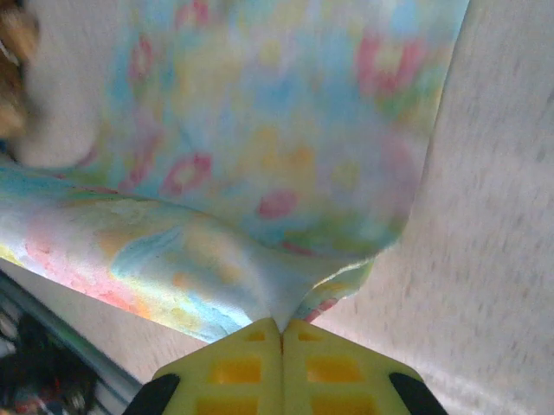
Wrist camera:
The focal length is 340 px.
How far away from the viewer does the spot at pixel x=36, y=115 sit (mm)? 493
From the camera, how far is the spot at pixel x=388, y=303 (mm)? 222
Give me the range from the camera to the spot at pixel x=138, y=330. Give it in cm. 36.0
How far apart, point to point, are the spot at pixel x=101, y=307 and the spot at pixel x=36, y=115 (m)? 0.310
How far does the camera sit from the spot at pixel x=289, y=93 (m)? 0.264
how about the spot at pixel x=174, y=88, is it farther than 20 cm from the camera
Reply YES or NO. YES
